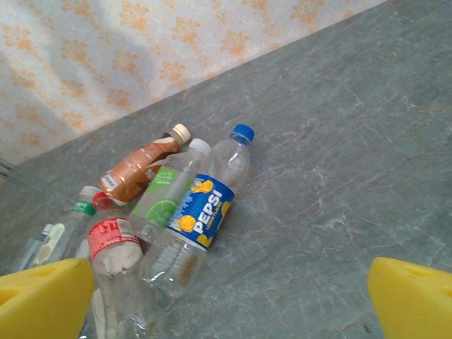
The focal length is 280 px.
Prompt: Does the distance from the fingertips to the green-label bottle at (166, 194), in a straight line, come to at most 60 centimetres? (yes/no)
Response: Yes

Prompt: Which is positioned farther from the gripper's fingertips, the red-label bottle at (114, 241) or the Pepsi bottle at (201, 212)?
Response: red-label bottle

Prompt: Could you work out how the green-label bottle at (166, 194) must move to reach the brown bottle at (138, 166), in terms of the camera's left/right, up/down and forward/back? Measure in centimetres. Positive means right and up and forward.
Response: [-5.9, 3.7, 6.7]

